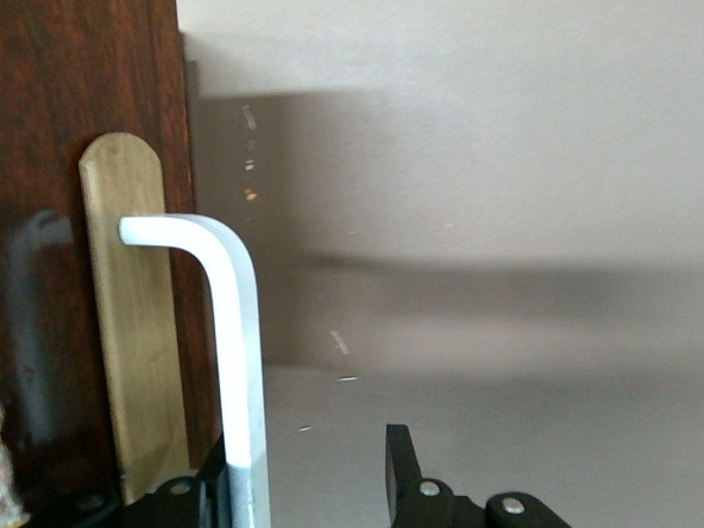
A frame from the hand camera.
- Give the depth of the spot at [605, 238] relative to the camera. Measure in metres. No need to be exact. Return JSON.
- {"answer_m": 0.24}
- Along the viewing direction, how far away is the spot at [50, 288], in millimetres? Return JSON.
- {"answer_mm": 113}
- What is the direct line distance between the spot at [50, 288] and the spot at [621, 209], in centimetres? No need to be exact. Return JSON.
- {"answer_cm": 25}
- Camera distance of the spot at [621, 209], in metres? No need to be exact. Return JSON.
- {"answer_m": 0.24}
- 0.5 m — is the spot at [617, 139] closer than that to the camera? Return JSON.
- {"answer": true}
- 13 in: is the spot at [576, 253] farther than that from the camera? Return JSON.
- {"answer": false}
